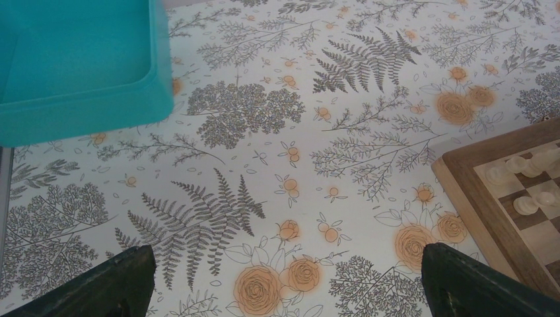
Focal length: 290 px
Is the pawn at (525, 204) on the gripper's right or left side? Right
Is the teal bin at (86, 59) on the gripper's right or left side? Left
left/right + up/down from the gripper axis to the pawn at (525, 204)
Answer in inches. 8.1 inches right; 2.6 inches down
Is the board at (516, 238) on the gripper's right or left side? Right
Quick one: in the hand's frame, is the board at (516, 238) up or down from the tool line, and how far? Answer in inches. 3.5 inches down
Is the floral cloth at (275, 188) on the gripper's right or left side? Left
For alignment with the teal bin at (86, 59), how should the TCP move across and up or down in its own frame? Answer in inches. 9.5 inches left; 1.4 inches up
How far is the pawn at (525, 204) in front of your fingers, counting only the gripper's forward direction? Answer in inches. 5.2 inches
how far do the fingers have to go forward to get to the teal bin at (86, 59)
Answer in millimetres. 285 millimetres
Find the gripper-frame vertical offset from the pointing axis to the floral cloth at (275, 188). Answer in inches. 2.9 inches down
